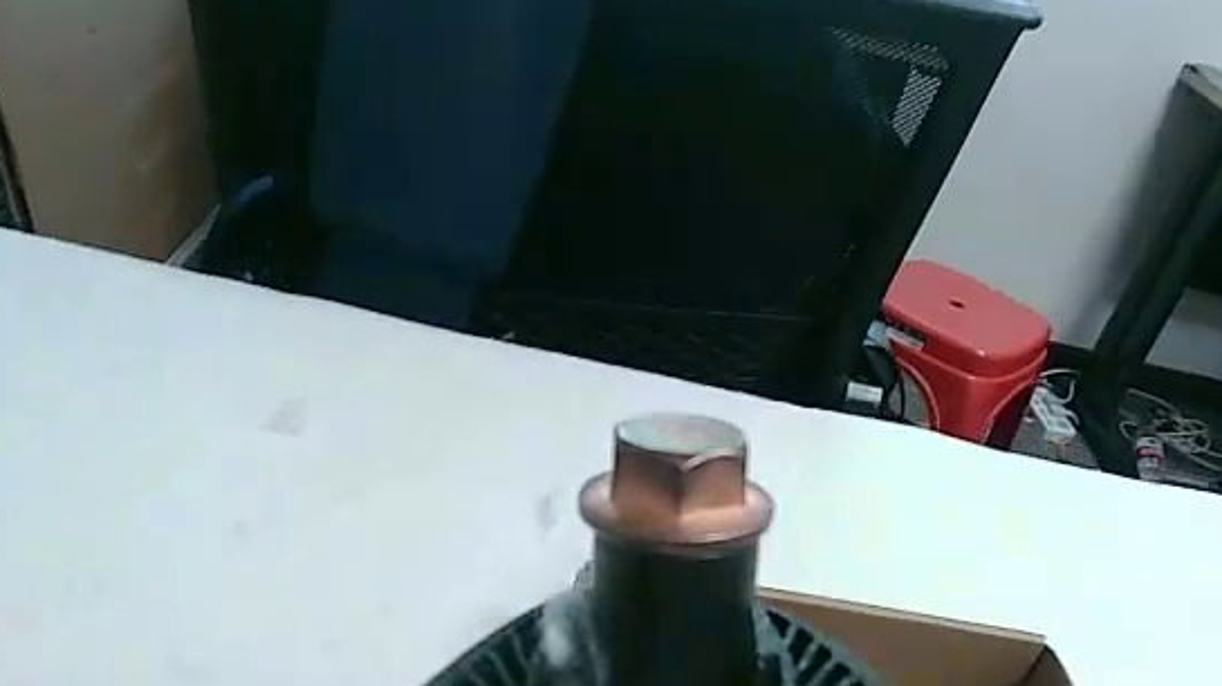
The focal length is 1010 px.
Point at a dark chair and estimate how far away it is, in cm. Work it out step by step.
Location: (711, 142)
Endpoints: (196, 44), (932, 205)
Span in the image = √((932 − 196)² + (205 − 44)²) = 753 px
True span ≈ 49.9 cm
Distance from the camera = focal length × true span / span in the image = 1010 × 49.9 / 753 = 66.9 cm
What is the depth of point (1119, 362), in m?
2.454
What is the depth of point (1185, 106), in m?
2.194
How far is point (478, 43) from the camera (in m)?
0.525
